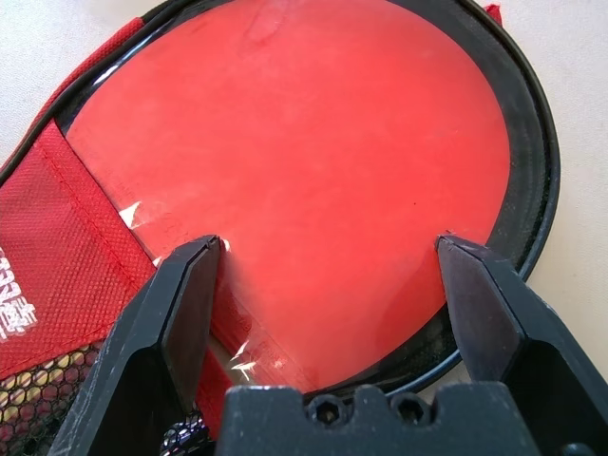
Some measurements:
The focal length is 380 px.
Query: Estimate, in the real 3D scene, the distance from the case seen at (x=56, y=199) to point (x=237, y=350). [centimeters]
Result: 7.8
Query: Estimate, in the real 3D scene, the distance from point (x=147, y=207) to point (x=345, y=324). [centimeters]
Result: 7.6
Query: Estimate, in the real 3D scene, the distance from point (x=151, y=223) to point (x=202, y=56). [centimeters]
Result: 6.9
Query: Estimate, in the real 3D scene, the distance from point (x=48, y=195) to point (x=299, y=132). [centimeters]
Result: 8.8
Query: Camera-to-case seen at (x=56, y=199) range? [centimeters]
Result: 12.3
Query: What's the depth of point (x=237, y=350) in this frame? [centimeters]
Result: 11.3
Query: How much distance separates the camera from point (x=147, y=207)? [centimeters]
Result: 12.8
